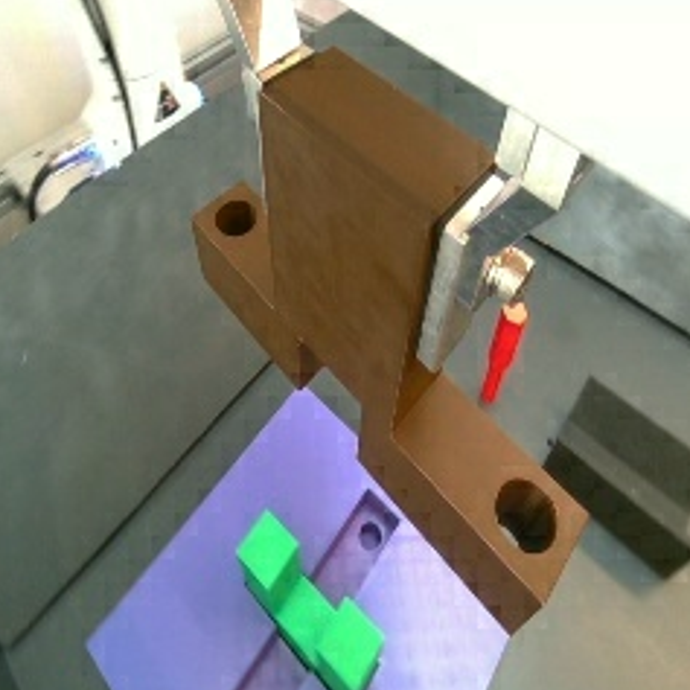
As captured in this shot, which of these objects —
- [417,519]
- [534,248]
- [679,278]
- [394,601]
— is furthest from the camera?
[534,248]

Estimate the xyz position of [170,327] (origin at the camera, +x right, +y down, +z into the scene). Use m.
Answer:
(-0.170, -0.013, 0.439)

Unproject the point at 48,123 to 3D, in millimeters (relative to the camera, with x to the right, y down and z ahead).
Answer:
(-477, -267, 712)

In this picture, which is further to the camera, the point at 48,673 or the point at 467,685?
the point at 48,673

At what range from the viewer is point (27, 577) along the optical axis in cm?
36.6

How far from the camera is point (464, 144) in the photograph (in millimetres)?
130

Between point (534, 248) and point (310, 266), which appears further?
point (534, 248)

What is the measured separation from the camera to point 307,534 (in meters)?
0.360

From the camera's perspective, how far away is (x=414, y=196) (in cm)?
11.6

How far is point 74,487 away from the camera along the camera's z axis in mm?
386

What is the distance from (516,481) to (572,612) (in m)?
0.286

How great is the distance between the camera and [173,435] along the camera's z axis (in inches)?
17.29

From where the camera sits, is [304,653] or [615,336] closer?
[304,653]

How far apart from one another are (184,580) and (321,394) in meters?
0.202

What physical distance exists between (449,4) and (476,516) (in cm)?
12.3

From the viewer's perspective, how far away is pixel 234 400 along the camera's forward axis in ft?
1.589

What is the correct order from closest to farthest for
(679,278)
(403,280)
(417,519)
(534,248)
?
(403,280) → (417,519) → (679,278) → (534,248)

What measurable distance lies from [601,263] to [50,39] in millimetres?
810

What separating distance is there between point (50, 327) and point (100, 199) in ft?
0.317

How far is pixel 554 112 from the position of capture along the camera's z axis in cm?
6.8

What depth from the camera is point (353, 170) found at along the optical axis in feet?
0.403

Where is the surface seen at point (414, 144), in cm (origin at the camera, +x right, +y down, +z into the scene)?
(1.9, -4.2, 12.8)

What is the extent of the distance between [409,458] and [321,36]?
0.499 m
